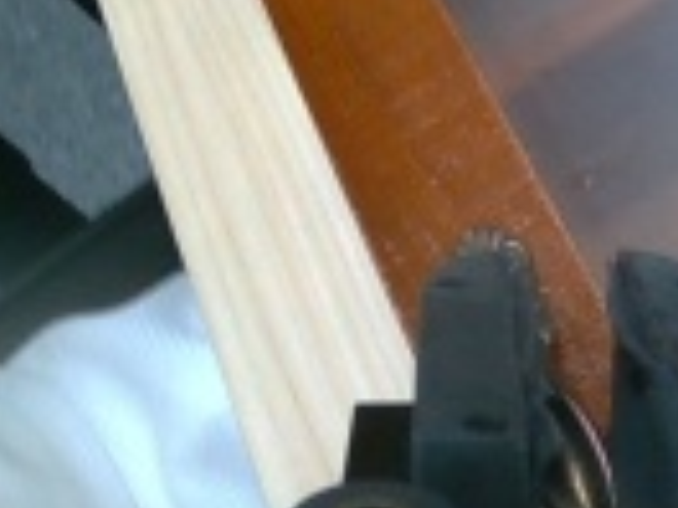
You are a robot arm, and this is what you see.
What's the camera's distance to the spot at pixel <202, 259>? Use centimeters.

approx. 25.2 cm

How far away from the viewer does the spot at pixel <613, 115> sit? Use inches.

approx. 8.0 in

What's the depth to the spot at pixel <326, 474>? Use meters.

approx. 0.216 m

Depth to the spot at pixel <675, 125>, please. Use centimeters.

approx. 19.8 cm

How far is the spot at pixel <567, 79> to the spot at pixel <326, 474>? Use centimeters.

approx. 8.9 cm

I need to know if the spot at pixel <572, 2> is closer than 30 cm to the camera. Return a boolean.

true

